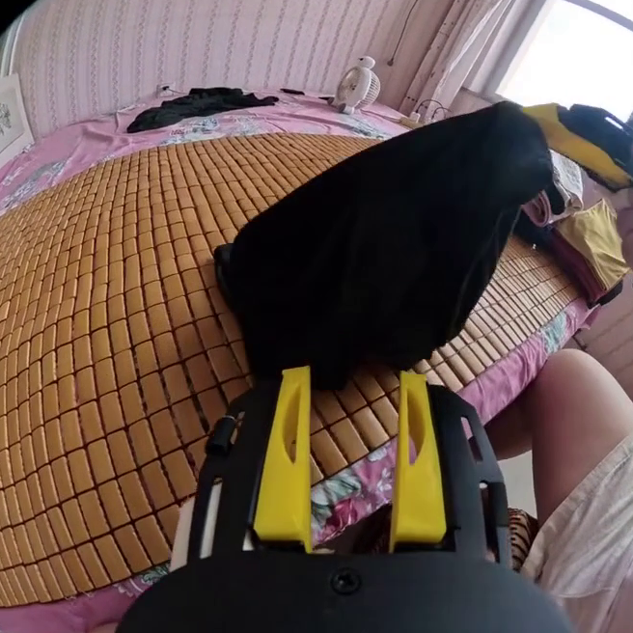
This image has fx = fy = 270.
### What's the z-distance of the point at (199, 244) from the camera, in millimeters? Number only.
396

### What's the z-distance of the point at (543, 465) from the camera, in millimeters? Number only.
267

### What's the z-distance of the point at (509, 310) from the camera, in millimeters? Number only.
434

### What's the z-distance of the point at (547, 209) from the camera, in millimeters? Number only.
572

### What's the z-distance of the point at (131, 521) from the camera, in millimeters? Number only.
169

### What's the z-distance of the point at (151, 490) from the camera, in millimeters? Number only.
190

